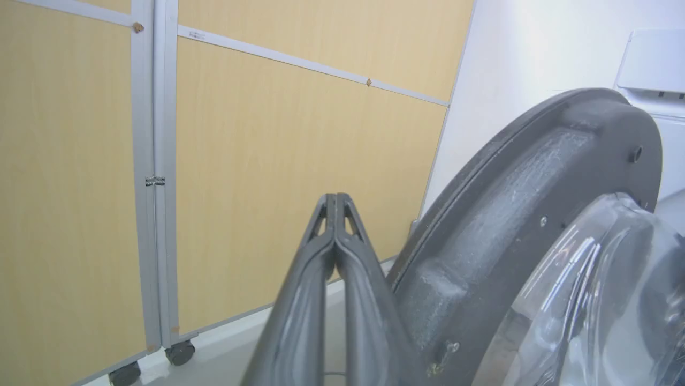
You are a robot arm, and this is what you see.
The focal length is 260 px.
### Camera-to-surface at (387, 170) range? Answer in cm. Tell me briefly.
100.3 centimeters, roughly.

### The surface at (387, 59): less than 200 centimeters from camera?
Yep.

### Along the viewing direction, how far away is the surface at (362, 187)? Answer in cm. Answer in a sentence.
Its depth is about 94.5 centimeters.

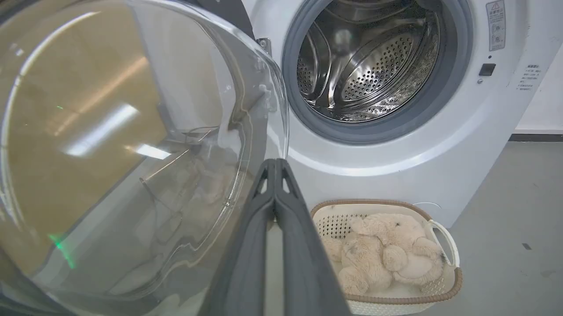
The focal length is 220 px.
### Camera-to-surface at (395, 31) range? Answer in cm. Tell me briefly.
66.6 centimeters, roughly.

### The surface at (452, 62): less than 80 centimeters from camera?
Yep.

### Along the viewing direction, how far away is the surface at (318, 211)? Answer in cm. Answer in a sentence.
Its depth is about 56.6 centimeters.

